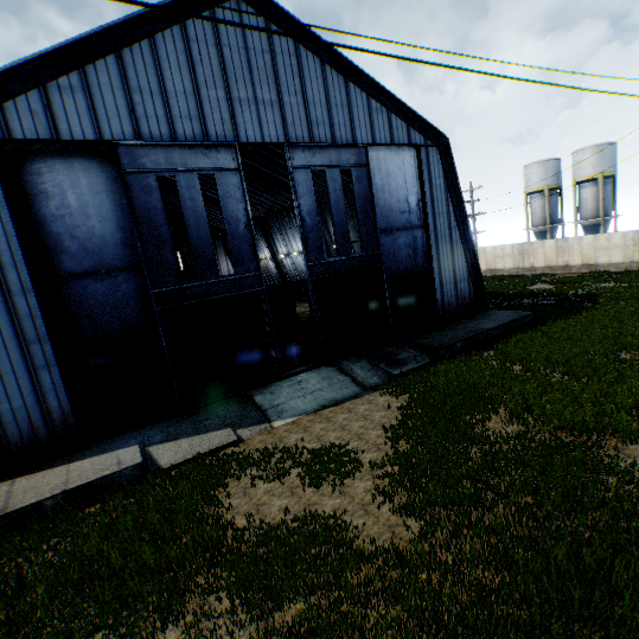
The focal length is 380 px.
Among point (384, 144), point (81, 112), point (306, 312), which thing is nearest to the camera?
point (81, 112)

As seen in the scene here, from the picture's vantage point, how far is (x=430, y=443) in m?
11.0

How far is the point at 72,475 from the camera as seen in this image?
12.1 metres

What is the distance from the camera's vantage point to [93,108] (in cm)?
1395

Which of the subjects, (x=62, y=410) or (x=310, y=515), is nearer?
(x=310, y=515)

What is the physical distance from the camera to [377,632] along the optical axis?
5.80 m

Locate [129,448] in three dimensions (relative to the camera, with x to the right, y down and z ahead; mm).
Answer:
(-6485, 4457, 13340)

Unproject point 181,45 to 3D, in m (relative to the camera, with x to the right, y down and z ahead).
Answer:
(-5.30, -10.63, 15.22)

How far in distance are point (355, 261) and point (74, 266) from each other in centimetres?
1207

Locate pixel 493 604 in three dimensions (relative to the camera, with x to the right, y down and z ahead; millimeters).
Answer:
(2930, 4777, 6144)

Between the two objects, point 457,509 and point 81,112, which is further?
point 81,112

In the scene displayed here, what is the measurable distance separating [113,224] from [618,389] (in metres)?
18.5

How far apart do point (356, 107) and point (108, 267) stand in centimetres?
1391

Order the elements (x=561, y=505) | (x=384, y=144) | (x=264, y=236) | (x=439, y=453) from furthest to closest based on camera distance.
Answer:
(x=264, y=236) → (x=384, y=144) → (x=439, y=453) → (x=561, y=505)

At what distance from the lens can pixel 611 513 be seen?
729cm

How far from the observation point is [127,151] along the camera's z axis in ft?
47.3

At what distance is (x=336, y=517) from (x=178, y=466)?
6.56 metres

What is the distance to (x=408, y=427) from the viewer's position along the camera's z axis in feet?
39.1

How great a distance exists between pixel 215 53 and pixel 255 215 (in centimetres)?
3170

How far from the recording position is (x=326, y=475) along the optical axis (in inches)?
414

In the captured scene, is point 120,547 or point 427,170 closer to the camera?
point 120,547

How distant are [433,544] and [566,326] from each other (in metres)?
17.0

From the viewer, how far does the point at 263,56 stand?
16809 mm
